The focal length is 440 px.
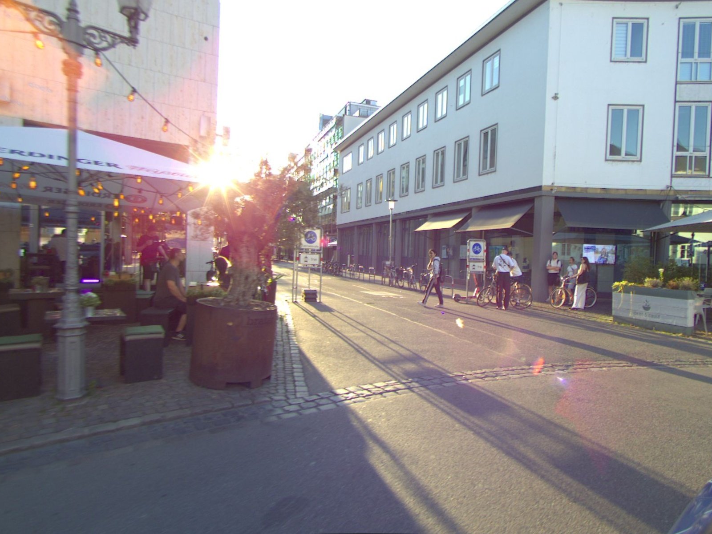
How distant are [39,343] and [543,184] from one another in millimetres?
15746

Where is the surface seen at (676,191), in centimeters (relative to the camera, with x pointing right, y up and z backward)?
(1164, 265, -1571)

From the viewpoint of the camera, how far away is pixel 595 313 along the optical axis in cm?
1273

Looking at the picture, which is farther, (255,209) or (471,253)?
(471,253)

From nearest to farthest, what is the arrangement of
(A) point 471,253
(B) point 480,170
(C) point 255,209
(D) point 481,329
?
1. (C) point 255,209
2. (D) point 481,329
3. (A) point 471,253
4. (B) point 480,170

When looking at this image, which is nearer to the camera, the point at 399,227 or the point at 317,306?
the point at 317,306

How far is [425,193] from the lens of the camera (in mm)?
25096

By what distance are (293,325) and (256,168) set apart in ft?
15.4

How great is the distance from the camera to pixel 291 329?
8461 mm

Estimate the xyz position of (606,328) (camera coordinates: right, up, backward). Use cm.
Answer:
(559, -133, -972)

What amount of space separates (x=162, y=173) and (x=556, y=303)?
1299 cm

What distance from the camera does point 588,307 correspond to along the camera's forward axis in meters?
13.6

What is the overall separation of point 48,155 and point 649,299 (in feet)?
39.8

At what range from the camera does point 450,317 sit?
10.5m

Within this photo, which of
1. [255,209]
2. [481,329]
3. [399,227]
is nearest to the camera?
[255,209]

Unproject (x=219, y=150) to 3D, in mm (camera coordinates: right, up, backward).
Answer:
(-1462, 1199, -4767)

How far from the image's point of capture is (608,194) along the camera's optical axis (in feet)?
52.5

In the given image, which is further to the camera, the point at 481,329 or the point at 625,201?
the point at 625,201

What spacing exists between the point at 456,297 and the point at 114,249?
14850 mm

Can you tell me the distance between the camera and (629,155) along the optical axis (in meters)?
15.9

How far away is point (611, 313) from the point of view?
12.6 meters

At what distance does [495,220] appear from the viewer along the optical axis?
58.6ft

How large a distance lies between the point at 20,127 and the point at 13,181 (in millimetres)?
1935
